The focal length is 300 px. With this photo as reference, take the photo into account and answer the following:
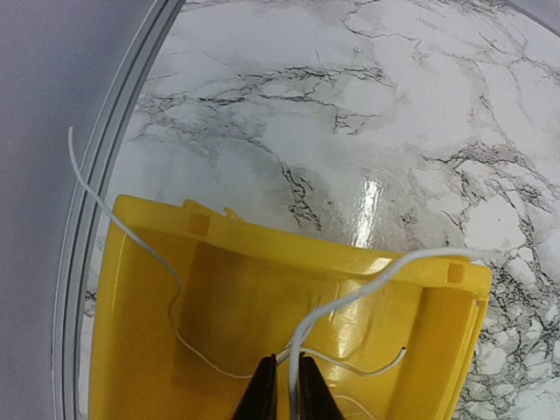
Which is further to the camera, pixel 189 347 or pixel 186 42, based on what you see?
pixel 186 42

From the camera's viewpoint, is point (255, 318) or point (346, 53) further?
point (346, 53)

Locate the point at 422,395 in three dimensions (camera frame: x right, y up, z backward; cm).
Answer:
(7.6, -9.9, -13.1)

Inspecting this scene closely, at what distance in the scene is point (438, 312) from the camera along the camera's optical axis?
0.480 ft

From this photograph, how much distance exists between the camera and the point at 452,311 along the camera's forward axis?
5.28 inches

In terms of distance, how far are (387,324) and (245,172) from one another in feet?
0.408

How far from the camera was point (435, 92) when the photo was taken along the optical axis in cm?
18.0

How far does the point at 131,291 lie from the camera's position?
0.100 m

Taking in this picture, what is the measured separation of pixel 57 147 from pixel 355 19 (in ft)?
0.846

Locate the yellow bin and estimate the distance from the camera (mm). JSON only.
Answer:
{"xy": [262, 241], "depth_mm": 92}

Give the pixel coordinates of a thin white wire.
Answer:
[353,297]

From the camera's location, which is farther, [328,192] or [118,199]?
[328,192]

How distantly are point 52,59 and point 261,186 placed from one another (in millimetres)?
190

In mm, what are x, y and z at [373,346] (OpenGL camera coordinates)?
(52, -78, -160)

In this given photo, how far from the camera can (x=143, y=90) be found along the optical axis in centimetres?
18.2

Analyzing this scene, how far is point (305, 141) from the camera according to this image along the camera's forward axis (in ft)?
0.578

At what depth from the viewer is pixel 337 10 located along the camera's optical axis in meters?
0.188

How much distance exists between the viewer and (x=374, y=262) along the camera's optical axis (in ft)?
0.301

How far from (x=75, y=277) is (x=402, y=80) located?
0.950 ft
